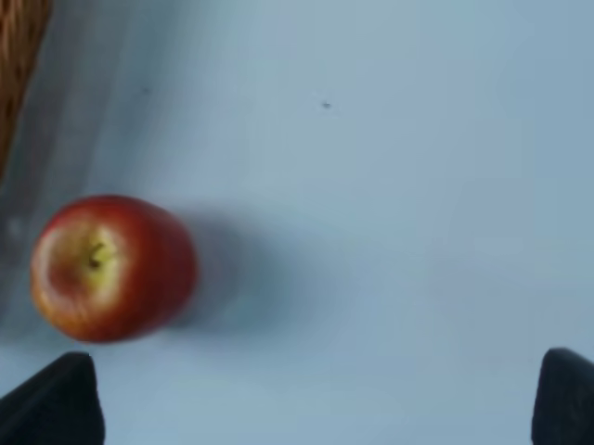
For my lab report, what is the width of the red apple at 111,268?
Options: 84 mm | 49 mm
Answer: 84 mm
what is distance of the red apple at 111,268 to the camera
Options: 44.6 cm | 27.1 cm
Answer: 27.1 cm
